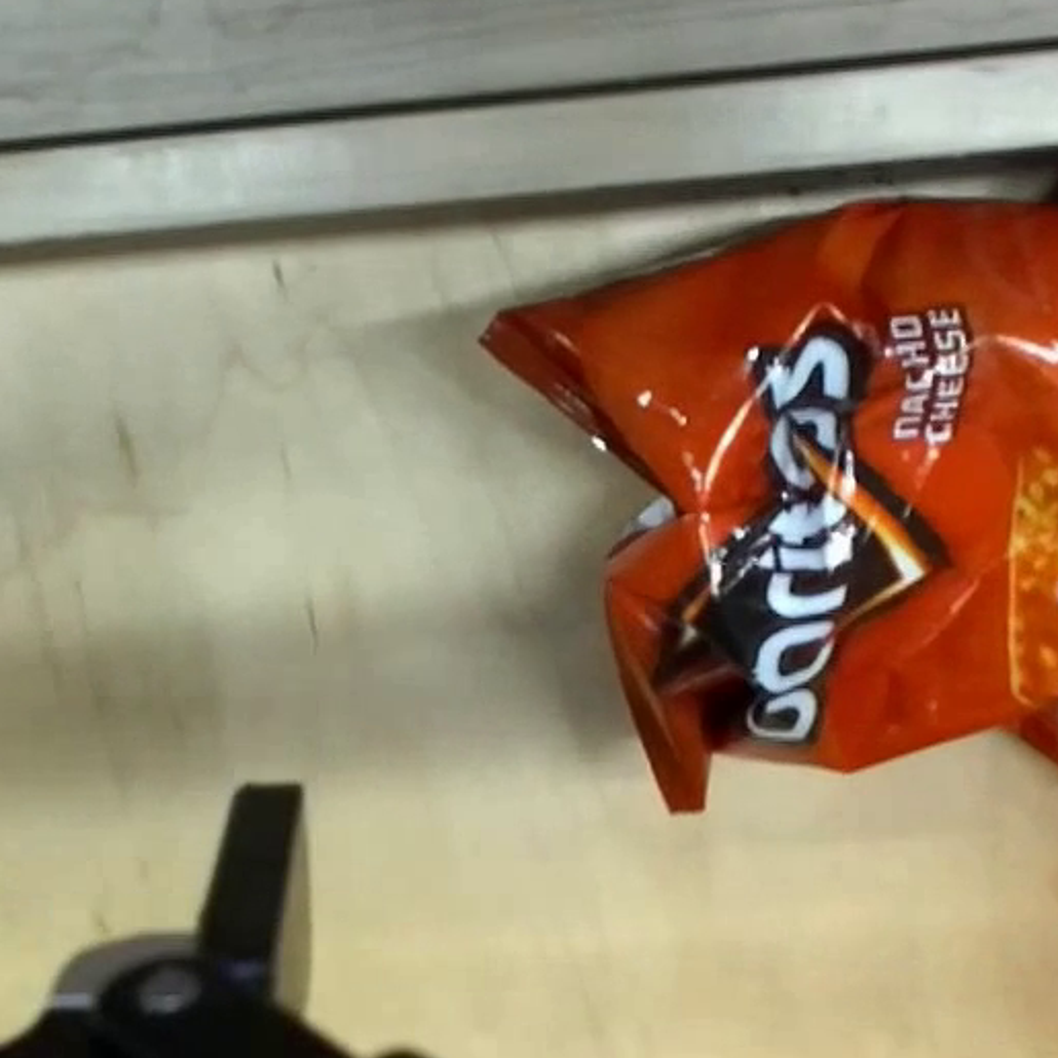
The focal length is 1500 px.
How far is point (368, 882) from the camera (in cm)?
33.8
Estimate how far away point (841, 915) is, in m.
0.337
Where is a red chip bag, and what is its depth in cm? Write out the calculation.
Pixel: (921, 504)
Opposite edges: (898, 199), (996, 730)
Apparent span = sqrt((996 - 898)^2 + (730 - 199)^2) = 540 px
Physical span ≈ 9.5 cm
Depth = focal length * physical span / apparent span = 1500 * 9.5 / 540 = 26.4 cm
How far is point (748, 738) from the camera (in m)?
0.279
